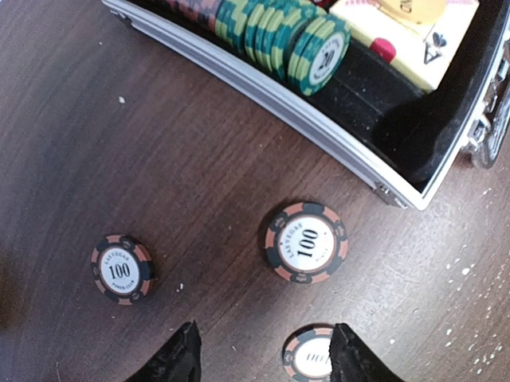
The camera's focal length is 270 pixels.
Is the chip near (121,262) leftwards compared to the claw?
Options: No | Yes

Yes

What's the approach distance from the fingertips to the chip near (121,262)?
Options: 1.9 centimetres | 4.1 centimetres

4.1 centimetres

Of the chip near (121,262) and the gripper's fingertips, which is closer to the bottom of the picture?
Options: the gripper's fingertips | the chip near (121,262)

the gripper's fingertips

